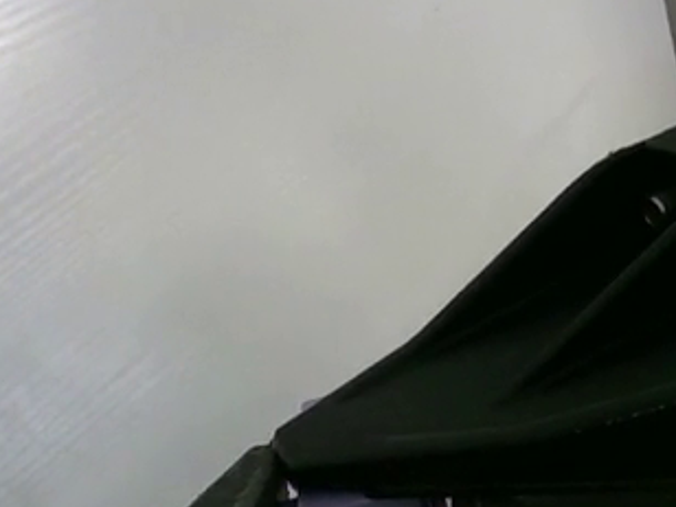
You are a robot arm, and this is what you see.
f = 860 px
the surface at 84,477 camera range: 34 cm
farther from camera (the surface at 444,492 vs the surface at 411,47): the surface at 411,47
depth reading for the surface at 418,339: 14 cm
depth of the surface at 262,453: 14 cm
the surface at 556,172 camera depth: 62 cm
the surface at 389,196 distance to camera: 48 cm
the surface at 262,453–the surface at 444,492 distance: 3 cm
